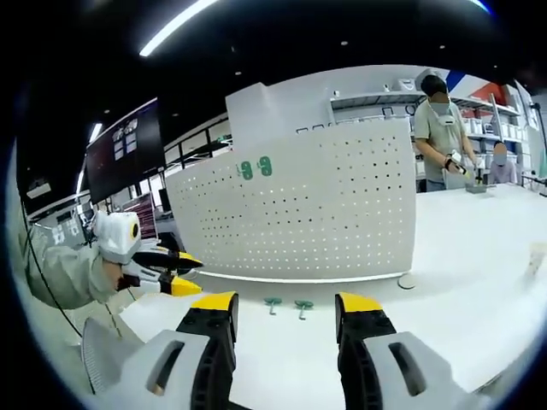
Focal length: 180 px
In this image, the depth of the spot at pixel column 329, row 232 is roughly 39.7 cm.
Judging by eye, the spot at pixel column 326, row 155 is 34.9 cm from the camera.
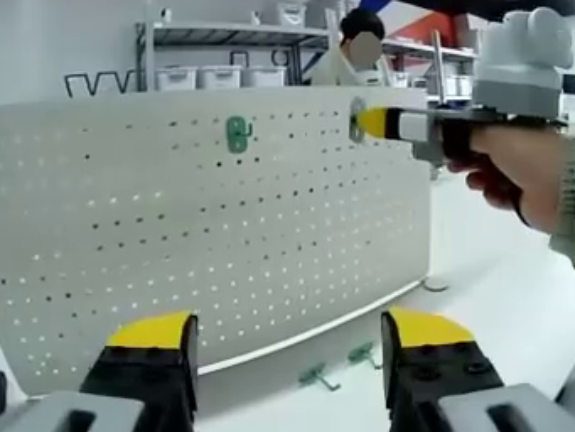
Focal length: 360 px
In this image, the depth of the spot at pixel column 177, row 415 is roughly 7.2 cm.
Judging by eye, the white perforated mounting plate seen at column 196, row 233 is 41.4 cm from the camera.
